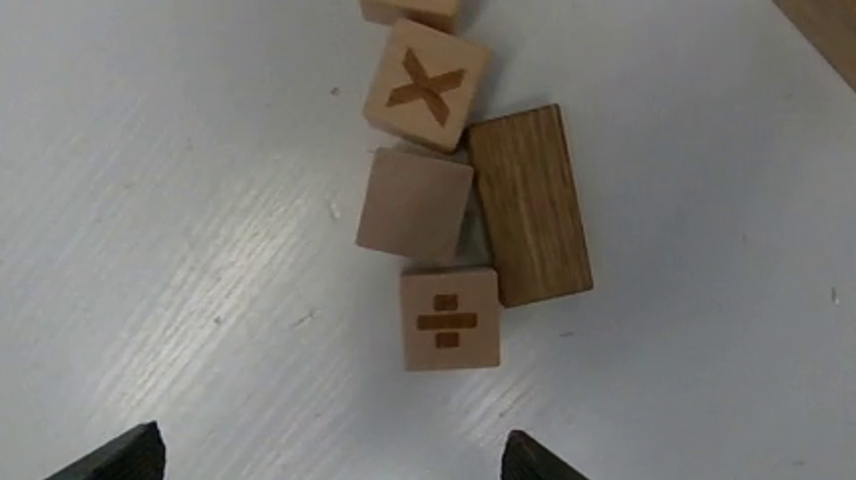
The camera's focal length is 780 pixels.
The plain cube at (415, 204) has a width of 1.2 in.
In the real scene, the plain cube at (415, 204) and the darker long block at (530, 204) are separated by 1.5 in, point to point.
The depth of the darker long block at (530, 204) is 9.7 in.
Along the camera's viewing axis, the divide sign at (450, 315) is 9.5 in out.
